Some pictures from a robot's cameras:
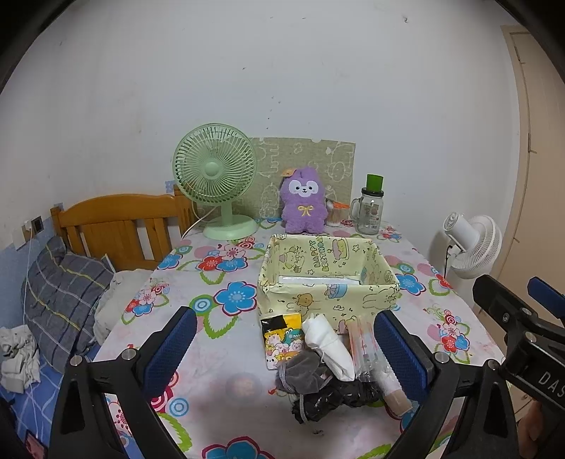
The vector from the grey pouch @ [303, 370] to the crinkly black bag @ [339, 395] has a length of 4.9cm.
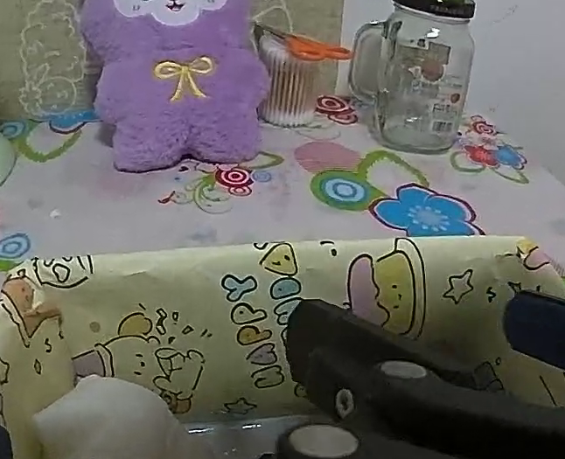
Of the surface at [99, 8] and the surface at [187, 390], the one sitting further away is the surface at [99, 8].
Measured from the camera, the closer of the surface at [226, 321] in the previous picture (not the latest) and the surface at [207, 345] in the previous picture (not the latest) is the surface at [207, 345] in the previous picture (not the latest).
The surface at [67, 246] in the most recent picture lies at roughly 32.5cm from the camera.
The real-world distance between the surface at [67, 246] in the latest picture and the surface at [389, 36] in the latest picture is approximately 30.7cm.
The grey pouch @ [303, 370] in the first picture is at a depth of 20.9cm.
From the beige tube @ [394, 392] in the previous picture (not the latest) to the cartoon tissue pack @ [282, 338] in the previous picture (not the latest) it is 16.0cm.
